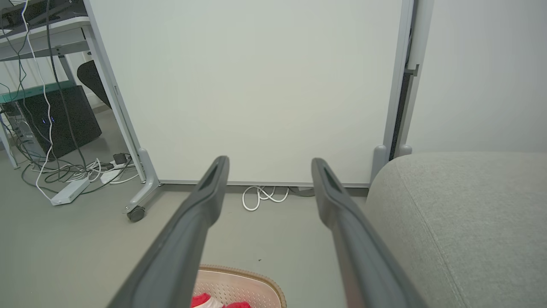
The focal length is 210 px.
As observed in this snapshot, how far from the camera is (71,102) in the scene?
1.65 m

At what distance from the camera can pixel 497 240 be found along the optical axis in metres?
0.23

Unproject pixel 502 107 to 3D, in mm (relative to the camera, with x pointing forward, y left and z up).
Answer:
(594, -702, 138)

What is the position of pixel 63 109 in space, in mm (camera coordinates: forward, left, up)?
(1568, 1634, 339)

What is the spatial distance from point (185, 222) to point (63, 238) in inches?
44.03

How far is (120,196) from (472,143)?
1469 mm

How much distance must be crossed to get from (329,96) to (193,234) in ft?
2.21

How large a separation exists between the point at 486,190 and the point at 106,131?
104.44 inches

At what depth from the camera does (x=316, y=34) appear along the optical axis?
1.969 ft

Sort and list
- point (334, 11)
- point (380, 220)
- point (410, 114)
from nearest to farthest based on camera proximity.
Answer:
point (380, 220) → point (334, 11) → point (410, 114)

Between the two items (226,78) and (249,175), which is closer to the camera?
(226,78)

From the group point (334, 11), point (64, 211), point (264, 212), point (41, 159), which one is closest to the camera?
point (334, 11)

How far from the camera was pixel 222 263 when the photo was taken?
641 millimetres

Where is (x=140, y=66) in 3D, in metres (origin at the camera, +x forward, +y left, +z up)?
(0.728, 0.464, 0.305)

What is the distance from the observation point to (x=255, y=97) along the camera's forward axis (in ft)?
2.35

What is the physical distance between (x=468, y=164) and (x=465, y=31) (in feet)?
1.35

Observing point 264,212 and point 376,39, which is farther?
point 264,212

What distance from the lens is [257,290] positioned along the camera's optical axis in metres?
0.45

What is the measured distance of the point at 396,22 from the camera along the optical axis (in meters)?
0.55

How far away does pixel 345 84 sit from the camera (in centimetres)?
65.1

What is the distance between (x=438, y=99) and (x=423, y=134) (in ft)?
0.40

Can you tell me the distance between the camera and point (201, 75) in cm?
70.8

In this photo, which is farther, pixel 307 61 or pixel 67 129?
pixel 67 129
